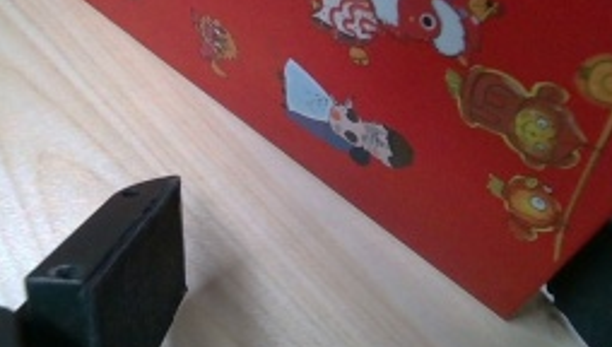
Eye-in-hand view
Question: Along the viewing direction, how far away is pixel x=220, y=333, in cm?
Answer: Close to 10.2 centimeters.

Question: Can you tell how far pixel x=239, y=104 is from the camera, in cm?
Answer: Maybe 12.0 centimeters.

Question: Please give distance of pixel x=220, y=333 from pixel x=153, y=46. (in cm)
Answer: Estimated: 7.7 centimeters.

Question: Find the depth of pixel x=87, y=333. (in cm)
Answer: Depth: 5.6 centimeters.

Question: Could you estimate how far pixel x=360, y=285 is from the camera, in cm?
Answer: Its depth is about 10.6 centimeters.

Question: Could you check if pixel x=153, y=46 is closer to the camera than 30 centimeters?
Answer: Yes

